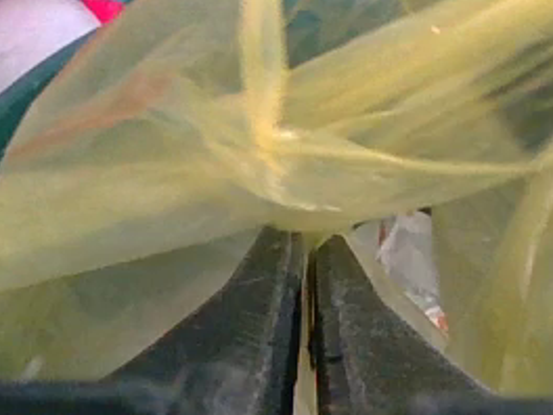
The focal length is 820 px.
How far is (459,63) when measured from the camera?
106 millimetres

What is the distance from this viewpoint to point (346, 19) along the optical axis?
0.412 ft

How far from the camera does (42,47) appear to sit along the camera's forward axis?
0.447 meters

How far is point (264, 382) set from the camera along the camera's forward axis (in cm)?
8.1

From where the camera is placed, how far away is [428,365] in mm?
86

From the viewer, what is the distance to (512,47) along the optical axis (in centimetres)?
10.3

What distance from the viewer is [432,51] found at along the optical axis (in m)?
0.107

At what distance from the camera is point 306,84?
11.8 centimetres

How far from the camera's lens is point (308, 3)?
5.01 inches
